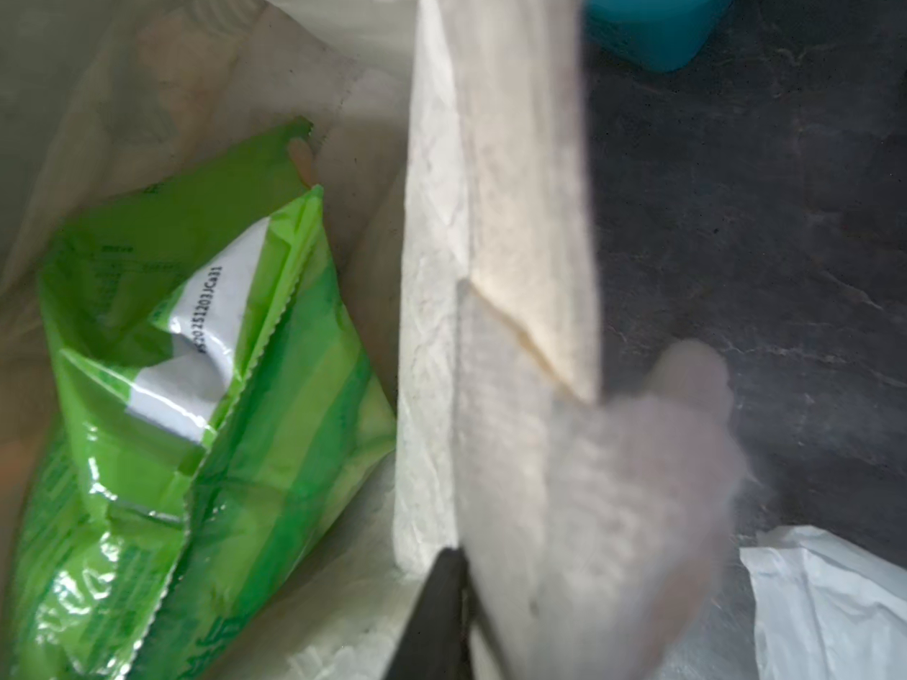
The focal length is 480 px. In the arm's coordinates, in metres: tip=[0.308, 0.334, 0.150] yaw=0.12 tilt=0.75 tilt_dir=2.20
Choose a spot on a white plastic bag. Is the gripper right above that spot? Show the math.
White plastic bag: at (886, 651)
Going straight down, the gripper lands at: (606, 468)
Offset right in the picture ≈ 0.085 m
Offset up in the picture ≈ -0.036 m
Picture right, in the arm's axes = (cos(yaw), sin(yaw)) = (cos(0.12), sin(0.12)) = (0.993, 0.120)
Picture up, in the arm's axes = (-sin(yaw), cos(yaw)) = (-0.120, 0.993)
Move = offset right · picture right + offset up · picture up = 0.085 · (0.993, 0.120) + (-0.036) · (-0.120, 0.993) = (0.089, -0.026) m
New position = tip + move = (0.308, 0.334) + (0.089, -0.026) = (0.397, 0.308) m
Length of the move = √(0.089² + (-0.026)²) = 0.093 m
Lined up (within 0.02 m)? 0.093 ≥ 0.02, so no
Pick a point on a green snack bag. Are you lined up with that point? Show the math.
Green snack bag: at (224, 432)
Going straight down, the gripper lands at: (606, 468)
Offset right in the picture ≈ -0.072 m
Offset up in the picture ≈ 0.024 m
Picture right, in the arm's axes = (cos(yaw), sin(yaw)) = (cos(0.12), sin(0.12)) = (0.993, 0.120)
Picture up, in the arm's axes = (-sin(yaw), cos(yaw)) = (-0.120, 0.993)
Move = offset right · picture right + offset up · picture up = -0.072 · (0.993, 0.120) + 0.024 · (-0.120, 0.993) = (-0.074, 0.015) m
New position = tip + move = (0.308, 0.334) + (-0.074, 0.015) = (0.234, 0.349) m
Length of the move = √((-0.074)² + 0.015²) = 0.076 m
Lined up (within 0.02 m)? 0.076 ≥ 0.02, so no
